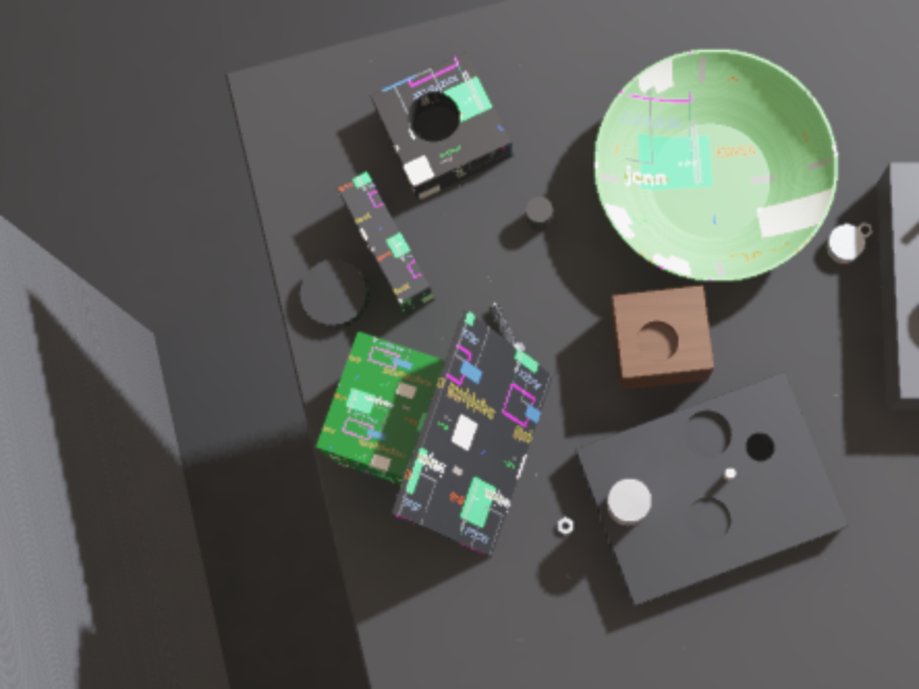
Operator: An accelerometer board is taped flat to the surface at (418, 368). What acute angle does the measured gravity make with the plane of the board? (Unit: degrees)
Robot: 90°
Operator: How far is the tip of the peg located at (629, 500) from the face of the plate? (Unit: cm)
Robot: 3.9cm
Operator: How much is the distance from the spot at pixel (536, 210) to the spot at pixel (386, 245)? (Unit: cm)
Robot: 11.1cm
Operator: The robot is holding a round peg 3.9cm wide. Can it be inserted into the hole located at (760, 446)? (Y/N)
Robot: N
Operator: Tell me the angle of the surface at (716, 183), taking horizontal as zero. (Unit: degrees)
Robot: 0°
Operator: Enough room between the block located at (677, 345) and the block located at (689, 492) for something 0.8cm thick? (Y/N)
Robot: Y
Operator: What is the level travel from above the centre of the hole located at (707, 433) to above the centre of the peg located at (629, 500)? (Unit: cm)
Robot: 7.5cm
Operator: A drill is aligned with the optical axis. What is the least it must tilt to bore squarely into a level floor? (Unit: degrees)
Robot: 11°
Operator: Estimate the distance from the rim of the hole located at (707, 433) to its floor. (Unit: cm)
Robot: 0.7cm
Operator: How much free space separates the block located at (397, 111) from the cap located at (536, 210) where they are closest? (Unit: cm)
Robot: 4.2cm
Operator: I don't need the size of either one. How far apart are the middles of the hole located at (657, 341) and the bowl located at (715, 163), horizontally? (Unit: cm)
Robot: 13.5cm
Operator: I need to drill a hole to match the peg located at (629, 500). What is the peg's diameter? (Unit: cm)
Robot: 2.8cm
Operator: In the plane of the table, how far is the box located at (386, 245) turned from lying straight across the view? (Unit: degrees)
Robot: 61°
